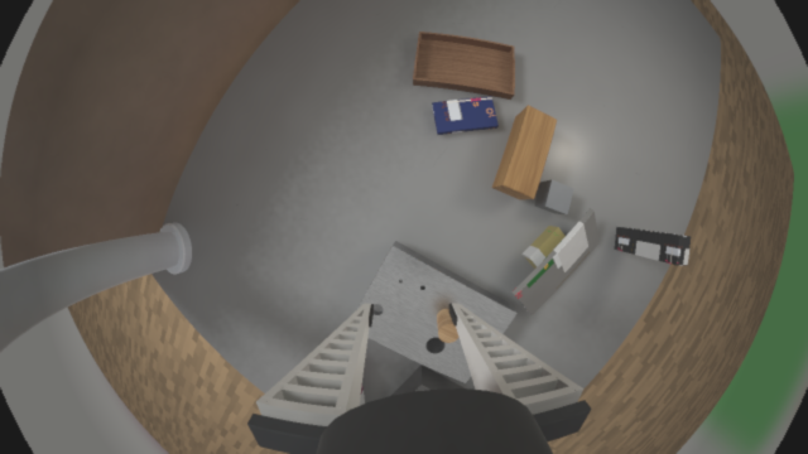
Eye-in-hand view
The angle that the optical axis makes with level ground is 84°.
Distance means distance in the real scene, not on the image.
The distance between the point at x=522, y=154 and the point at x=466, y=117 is 8.4 centimetres.
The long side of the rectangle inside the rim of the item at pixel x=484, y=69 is 12.5 centimetres.
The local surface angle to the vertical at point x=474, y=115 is 90°.
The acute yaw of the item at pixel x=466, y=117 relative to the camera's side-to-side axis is 9°.
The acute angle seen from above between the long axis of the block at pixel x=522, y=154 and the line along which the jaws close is 70°.
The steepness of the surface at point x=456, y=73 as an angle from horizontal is 0°.
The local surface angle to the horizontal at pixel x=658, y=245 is 90°.
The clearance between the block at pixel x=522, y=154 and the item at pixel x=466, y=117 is 1.9 centimetres.
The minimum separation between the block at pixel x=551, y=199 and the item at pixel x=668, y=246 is 11.2 centimetres.
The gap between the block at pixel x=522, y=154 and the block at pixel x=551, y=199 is 2.1 centimetres.
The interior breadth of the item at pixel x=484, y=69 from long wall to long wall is 7.3 centimetres.
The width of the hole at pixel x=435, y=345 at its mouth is 2.3 centimetres.
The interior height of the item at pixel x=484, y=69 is 1.5 centimetres.
